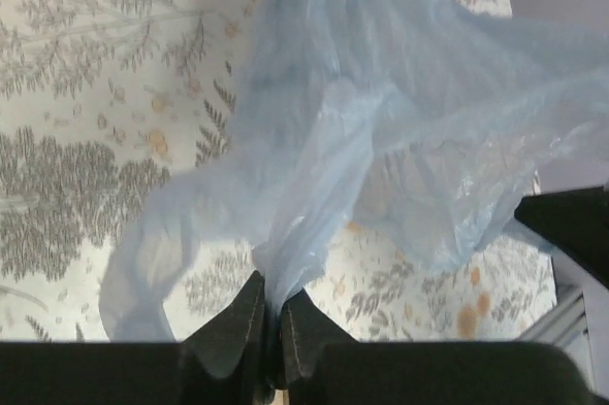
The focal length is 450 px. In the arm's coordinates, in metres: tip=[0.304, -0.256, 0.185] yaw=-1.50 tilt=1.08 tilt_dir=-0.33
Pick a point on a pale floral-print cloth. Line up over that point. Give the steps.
Pale floral-print cloth: pixel (37, 90)
Going straight down, the gripper lands at: (122, 263)
Error right in the image ~ -0.052 m
Error up in the image ~ 0.103 m
Image right, in the arm's axes = (cos(yaw), sin(yaw)) = (cos(-1.50), sin(-1.50)) = (0.071, -0.997)
Image up, in the arm's axes = (-sin(yaw), cos(yaw)) = (0.997, 0.071)
Move = error right * image right + error up * image up = -0.052 * (0.071, -0.997) + 0.103 * (0.997, 0.071) = (0.099, 0.059) m
New position = tip + move = (0.304, -0.256) + (0.099, 0.059) = (0.403, -0.197) m
Length of the move = sqrt(0.099**2 + 0.059**2) = 0.115 m
Lined up to begin with (within 0.02 m)? 0.115 >= 0.02, so no
